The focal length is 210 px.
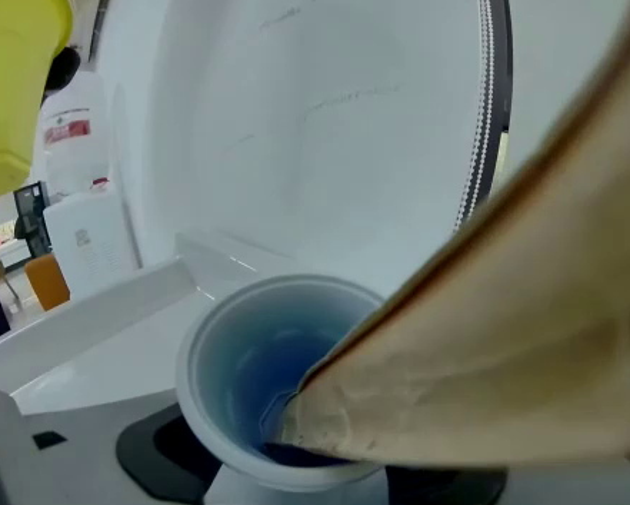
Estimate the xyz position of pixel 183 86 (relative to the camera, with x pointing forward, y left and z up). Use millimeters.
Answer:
(314, 239, 316)

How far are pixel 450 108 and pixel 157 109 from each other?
525mm

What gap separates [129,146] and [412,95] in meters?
0.733

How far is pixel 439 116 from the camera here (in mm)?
199

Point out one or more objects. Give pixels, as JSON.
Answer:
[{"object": "blue cup", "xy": [253, 368]}]

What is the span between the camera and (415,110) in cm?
20.7

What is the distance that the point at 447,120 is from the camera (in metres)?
0.197

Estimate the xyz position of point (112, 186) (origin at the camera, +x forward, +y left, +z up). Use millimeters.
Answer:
(665, 817, 288)

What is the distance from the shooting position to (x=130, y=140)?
1.555 feet

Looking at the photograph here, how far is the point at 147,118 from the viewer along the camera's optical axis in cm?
36.9

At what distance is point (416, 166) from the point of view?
0.229 metres

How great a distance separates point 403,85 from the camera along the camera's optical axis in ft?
0.662

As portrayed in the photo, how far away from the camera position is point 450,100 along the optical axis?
0.615 feet
